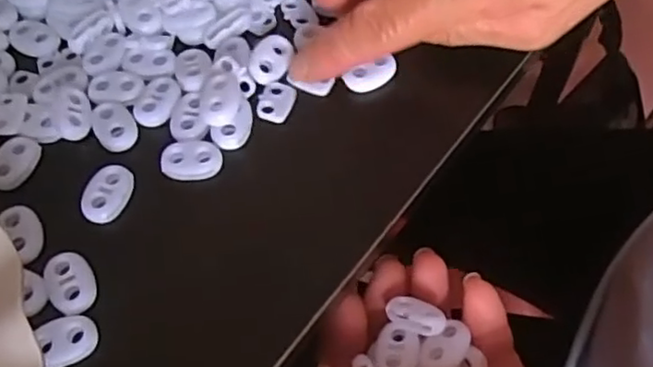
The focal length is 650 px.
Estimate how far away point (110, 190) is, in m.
0.236
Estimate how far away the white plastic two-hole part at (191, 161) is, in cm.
24.5
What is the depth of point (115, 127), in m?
0.252
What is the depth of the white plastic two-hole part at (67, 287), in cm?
22.1
